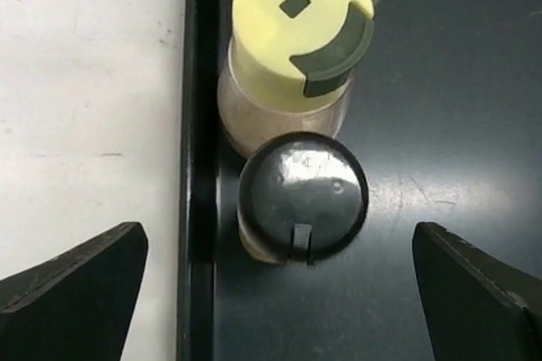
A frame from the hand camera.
* **can see the black tray:** true
